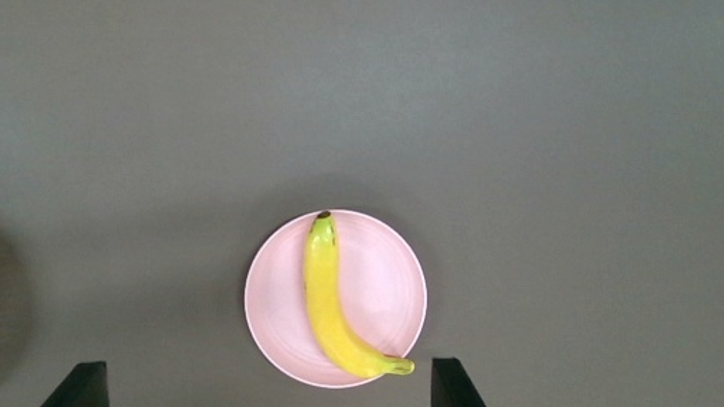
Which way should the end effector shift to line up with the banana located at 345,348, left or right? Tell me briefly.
Should be right.

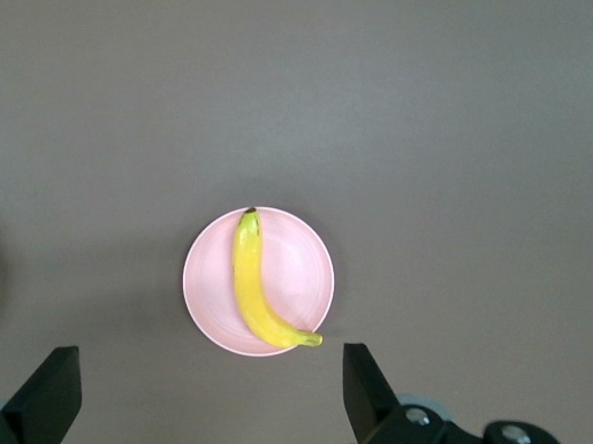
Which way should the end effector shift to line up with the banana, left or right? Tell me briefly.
Should be right.

